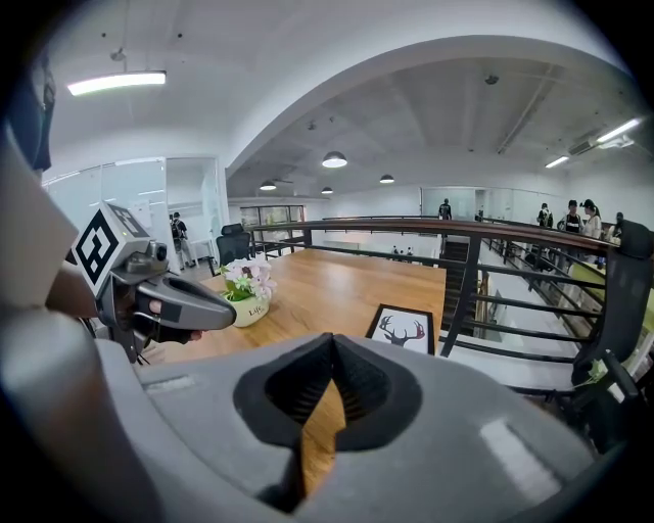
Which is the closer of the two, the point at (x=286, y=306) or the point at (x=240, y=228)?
point at (x=286, y=306)
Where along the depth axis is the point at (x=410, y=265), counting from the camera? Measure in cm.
76.7
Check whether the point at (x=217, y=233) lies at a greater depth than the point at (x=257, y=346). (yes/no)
yes
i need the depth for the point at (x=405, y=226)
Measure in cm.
84.3
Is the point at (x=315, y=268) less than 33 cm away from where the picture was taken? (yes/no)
no
